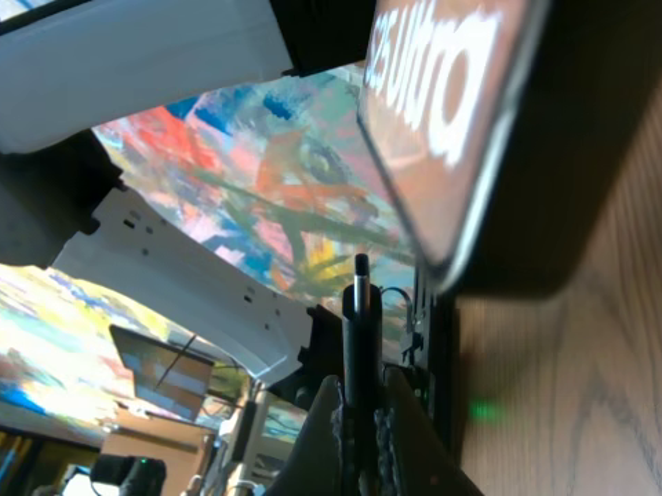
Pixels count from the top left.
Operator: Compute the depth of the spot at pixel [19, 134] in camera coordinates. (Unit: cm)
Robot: 24.5 cm
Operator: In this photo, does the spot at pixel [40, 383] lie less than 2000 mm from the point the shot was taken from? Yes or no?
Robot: No
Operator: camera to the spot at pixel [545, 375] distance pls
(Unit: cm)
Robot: 31.9 cm
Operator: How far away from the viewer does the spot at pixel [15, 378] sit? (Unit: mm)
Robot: 3110 mm
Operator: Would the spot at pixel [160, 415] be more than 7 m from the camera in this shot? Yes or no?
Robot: No
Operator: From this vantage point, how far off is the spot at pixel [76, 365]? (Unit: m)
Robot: 2.648 m
